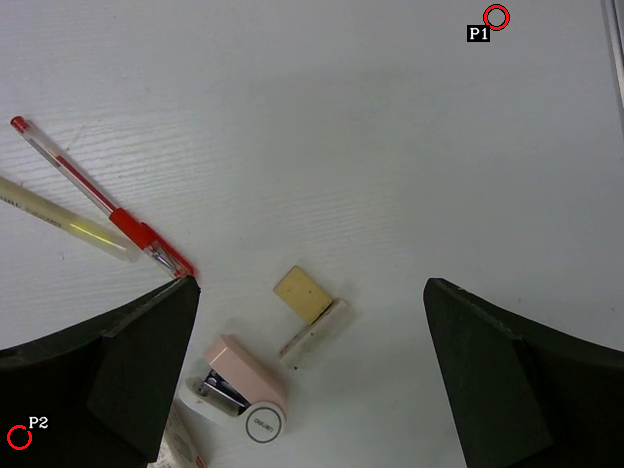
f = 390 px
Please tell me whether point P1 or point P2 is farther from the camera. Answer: Point P1.
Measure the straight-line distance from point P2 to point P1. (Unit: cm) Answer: 33 cm.
